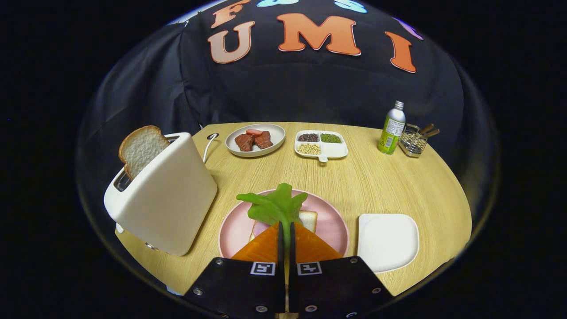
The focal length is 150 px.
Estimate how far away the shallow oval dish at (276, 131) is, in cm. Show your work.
Real span ~ 20.7 cm
Edges: (226, 145), (285, 135)
Apparent span = sqrt((285 - 226)**2 + (145 - 135)**2) = 60 px
Depth = focal length * real span / apparent span = 150 * 20.7 / 60 = 51.8 cm
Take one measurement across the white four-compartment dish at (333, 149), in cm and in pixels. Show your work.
Real span ~ 16.6 cm
Edges: (294, 144), (347, 148)
Apparent span = sqrt((347 - 294)**2 + (148 - 144)**2) = 53 px
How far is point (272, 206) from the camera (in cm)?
15.8
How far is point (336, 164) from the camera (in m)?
0.381
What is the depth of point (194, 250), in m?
0.176
